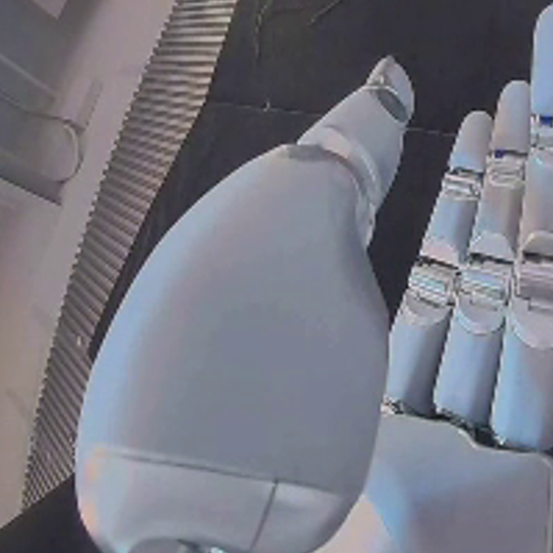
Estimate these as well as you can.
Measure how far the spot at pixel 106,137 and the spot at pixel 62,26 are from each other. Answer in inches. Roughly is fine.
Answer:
~28 inches
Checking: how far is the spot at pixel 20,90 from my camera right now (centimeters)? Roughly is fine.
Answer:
The spot at pixel 20,90 sits about 158 centimeters away.
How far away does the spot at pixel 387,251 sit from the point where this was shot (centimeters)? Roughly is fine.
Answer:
About 72 centimeters from the camera.
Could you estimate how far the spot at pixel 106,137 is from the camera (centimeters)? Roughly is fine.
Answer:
It's about 148 centimeters away.
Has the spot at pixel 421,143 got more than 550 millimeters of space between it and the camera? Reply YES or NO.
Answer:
YES
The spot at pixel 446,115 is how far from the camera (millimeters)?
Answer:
Looks like 698 millimeters.
